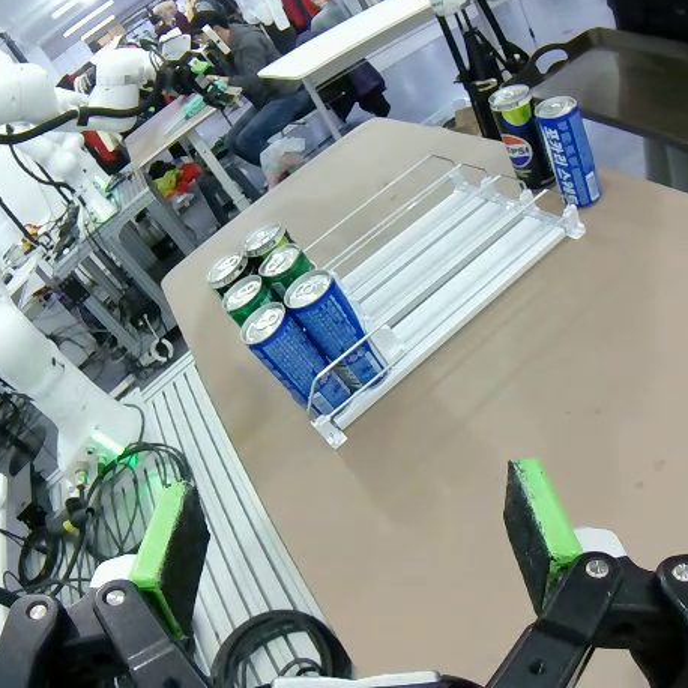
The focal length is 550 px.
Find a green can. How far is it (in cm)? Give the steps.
Location: (250, 293)
Edge pixels: (227, 312), (264, 284)
Apparent size = √((264 − 227)² + (312 − 284)²) = 46 px
Real size ≈ 4.8 cm
Distance from the camera = focal length × real size ÷ apparent size = 550 × 4.8 ÷ 46 = 57.4 cm
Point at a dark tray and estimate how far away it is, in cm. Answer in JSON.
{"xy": [667, 90], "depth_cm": 62.8}
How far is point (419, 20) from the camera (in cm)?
189.7
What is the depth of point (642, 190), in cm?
60.4
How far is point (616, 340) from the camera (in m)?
0.484
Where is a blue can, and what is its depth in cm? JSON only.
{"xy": [556, 113], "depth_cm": 55.6}
